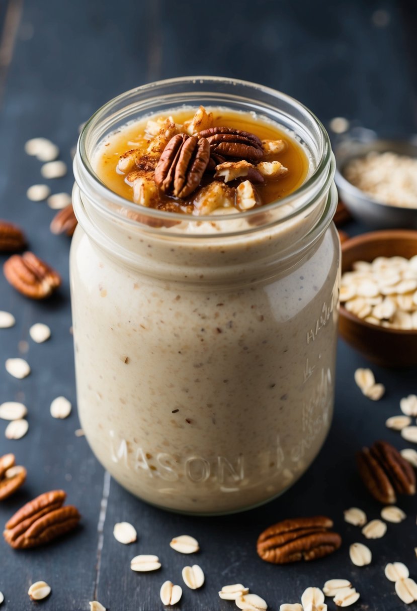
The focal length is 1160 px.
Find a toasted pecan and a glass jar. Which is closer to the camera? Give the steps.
Toasted pecan: pixel (298, 540), depth ≈ 40.4 cm
Glass jar: pixel (204, 321), depth ≈ 35.1 cm
Depths: 35.1 < 40.4
Closer: glass jar
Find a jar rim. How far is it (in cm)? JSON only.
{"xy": [161, 215], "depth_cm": 33.5}
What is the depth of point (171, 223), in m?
0.339
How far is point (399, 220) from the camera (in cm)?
52.8
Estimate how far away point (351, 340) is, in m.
0.471
